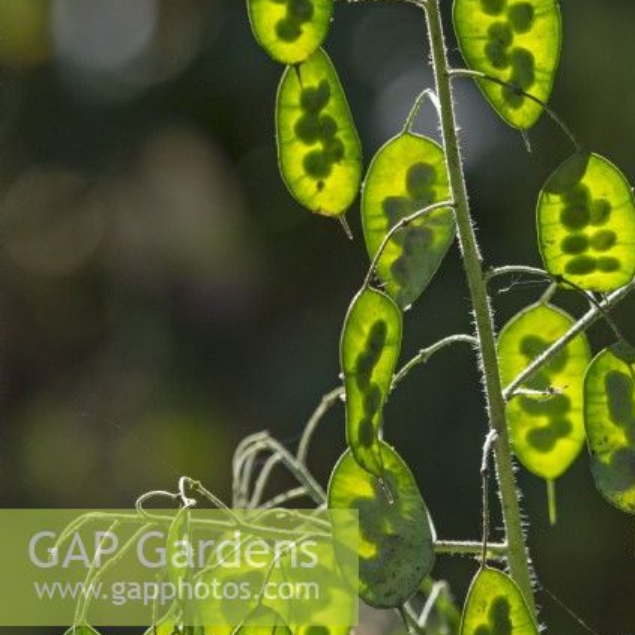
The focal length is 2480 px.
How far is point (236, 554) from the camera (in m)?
0.581
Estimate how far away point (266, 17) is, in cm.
53.9
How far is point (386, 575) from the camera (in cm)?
51.7
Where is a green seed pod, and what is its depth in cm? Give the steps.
Location: (559, 379)
Opposite edges: (539, 303), (553, 517)
Apparent size = sqrt((553 - 539)^2 + (517 - 303)^2) = 214 px
Physical size: about 5.3 cm
Depth = focal length * physical size / apparent size = 2480 * 5.3 / 214 = 61.4 cm
